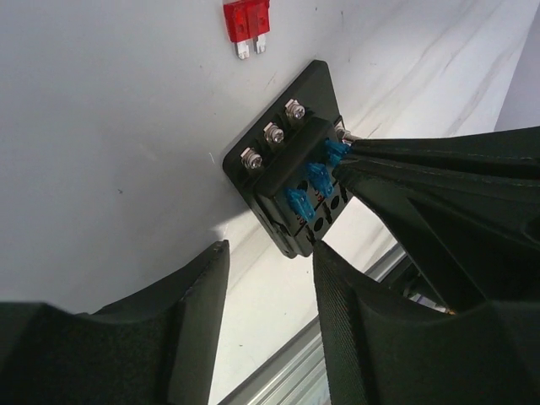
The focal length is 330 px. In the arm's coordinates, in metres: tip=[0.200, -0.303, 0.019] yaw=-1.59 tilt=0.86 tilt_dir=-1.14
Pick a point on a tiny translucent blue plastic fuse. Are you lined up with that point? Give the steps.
Tiny translucent blue plastic fuse: at (336, 149)
Going straight down, the gripper lands at: (238, 232)
Error right in the picture: about 0.036 m
Error up in the picture: about 0.039 m
Picture right, in the arm's axes = (cos(yaw), sin(yaw)) = (cos(-1.59), sin(-1.59)) = (-0.019, -1.000)
Picture up, in the arm's axes = (-sin(yaw), cos(yaw)) = (1.000, -0.019)
Move = error right * picture right + error up * picture up = 0.036 * (-0.019, -1.000) + 0.039 * (1.000, -0.019) = (0.038, -0.037) m
Target = tip + move = (0.200, -0.303) + (0.038, -0.037) = (0.238, -0.340) m
Length of the move = sqrt(0.038^2 + (-0.037)^2) = 0.053 m
Lined up (within 0.02 m)? 0.053 >= 0.02, so no
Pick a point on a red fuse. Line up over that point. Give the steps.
Red fuse: at (246, 16)
Going straight down, the gripper lands at: (238, 232)
Error right in the picture: about 0.006 m
Error up in the picture: about 0.090 m
Picture right, in the arm's axes = (cos(yaw), sin(yaw)) = (cos(-1.59), sin(-1.59)) = (-0.019, -1.000)
Picture up, in the arm's axes = (-sin(yaw), cos(yaw)) = (1.000, -0.019)
Move = error right * picture right + error up * picture up = 0.006 * (-0.019, -1.000) + 0.090 * (1.000, -0.019) = (0.090, -0.008) m
Target = tip + move = (0.200, -0.303) + (0.090, -0.008) = (0.290, -0.311) m
Length of the move = sqrt(0.090^2 + (-0.008)^2) = 0.090 m
Already lined up (within 0.02 m)? 0.090 >= 0.02, so no
